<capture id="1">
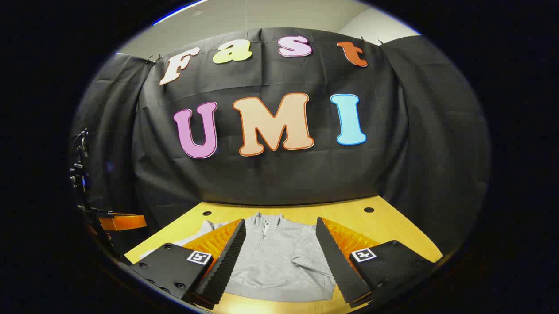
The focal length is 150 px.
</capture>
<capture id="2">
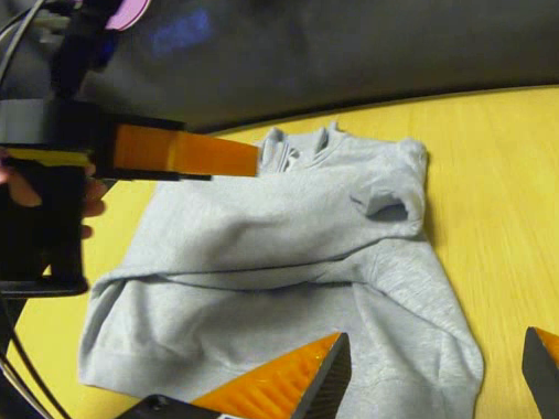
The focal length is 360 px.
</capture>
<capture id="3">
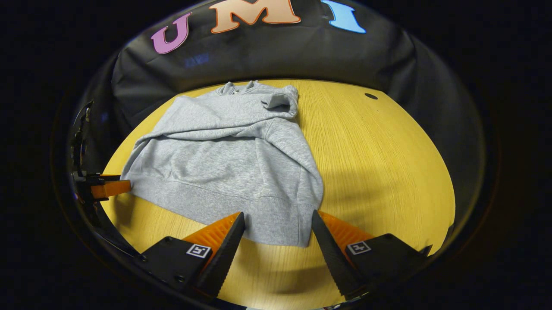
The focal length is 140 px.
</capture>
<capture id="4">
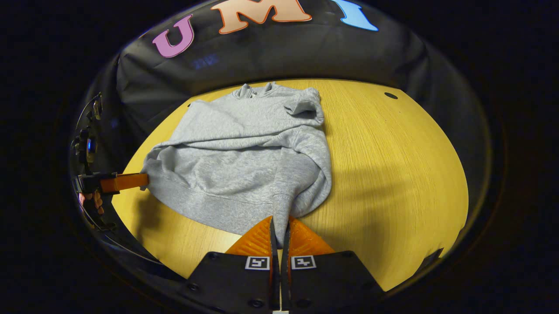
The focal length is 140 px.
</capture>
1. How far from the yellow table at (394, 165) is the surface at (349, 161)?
8.3cm.
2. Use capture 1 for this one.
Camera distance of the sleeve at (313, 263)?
27.0cm.
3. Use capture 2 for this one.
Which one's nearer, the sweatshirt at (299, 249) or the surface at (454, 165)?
The sweatshirt at (299, 249).
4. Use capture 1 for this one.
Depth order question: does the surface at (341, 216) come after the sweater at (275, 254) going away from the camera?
Yes.
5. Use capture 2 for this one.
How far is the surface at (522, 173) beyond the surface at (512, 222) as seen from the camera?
4.5cm.
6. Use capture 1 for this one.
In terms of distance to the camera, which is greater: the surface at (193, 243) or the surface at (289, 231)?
The surface at (289, 231).
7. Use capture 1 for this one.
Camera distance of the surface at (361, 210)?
53.3cm.
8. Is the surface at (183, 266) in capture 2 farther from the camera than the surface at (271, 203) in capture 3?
Yes.
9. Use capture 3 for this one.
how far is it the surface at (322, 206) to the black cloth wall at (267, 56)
60.7cm.
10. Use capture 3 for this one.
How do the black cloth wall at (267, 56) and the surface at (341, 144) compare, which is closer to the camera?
The surface at (341, 144).
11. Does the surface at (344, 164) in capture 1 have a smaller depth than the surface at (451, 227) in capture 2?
No.
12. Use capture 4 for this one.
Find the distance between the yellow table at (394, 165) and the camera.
17.2cm.
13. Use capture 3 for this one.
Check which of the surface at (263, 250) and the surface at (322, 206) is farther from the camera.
The surface at (322, 206).
